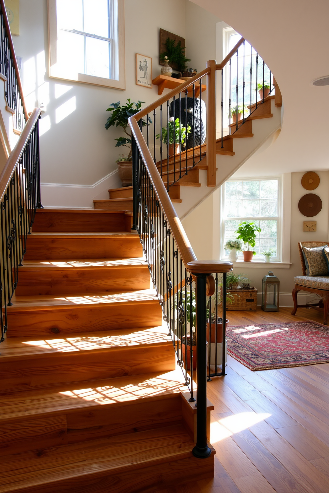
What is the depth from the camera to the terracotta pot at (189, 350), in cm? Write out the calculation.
Edge pixels: (188, 334), (189, 369)
True size across the line of sight ≈ 32.4 cm
Size in the image = √((189 - 188)² + (369 - 334)²) = 35 px
Focal length ≈ 340 px
Depth = focal length × true size / size in the image = 340 × 32.4 / 35 = 314.7 cm
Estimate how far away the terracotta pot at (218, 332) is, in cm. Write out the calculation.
Edge pixels: (218, 318), (218, 343)
True size across the line of sight ≈ 24.7 cm
Size in the image = 343 - 318 = 25 px
Depth = focal length × true size / size in the image = 340 × 24.7 / 25 = 335.9 cm
